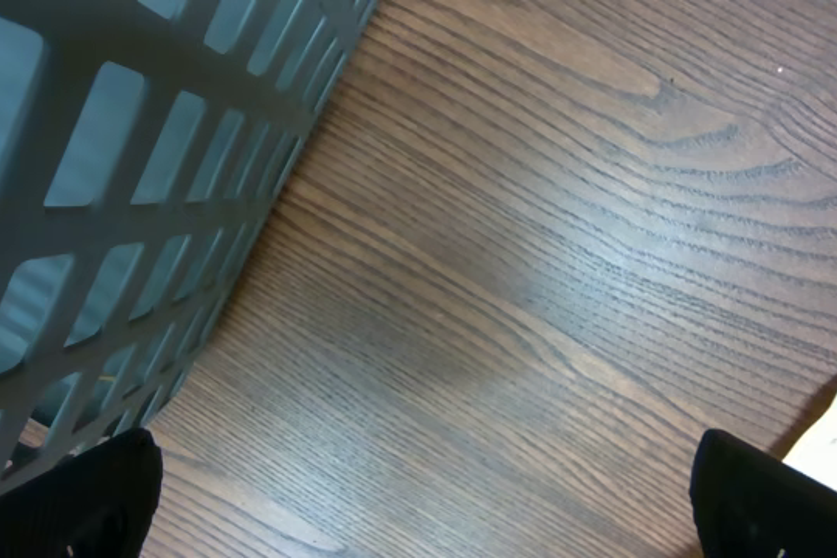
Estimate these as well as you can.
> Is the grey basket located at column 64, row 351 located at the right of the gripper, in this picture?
No
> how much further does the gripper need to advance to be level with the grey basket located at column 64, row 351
~2.4 cm
